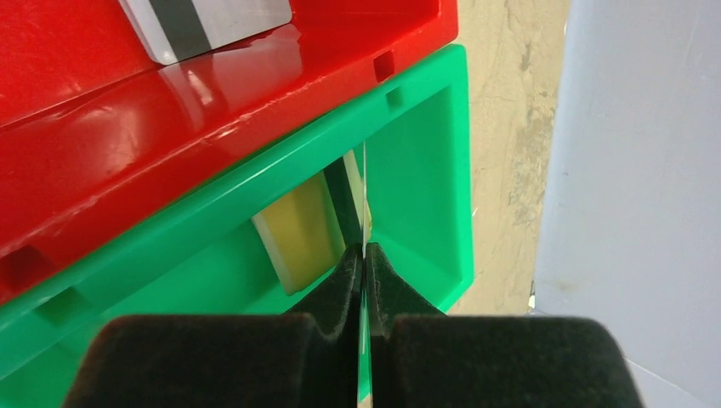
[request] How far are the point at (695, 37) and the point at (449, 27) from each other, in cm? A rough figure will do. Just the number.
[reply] 31
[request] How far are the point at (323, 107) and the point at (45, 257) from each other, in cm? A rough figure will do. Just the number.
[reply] 6
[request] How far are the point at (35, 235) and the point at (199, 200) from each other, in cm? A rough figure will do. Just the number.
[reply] 3
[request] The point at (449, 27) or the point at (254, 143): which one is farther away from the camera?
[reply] point at (449, 27)
